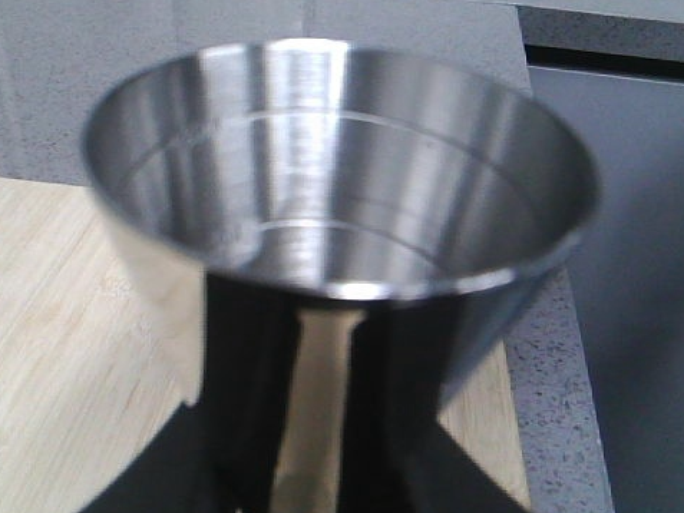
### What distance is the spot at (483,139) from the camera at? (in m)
about 0.099 meters

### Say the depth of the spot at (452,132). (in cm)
about 10.2 centimeters

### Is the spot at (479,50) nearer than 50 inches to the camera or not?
yes

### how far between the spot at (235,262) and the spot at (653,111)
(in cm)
about 74.1 centimeters

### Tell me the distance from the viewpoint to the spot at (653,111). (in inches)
about 29.2 inches

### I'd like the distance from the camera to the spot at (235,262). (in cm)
about 9.5 centimeters

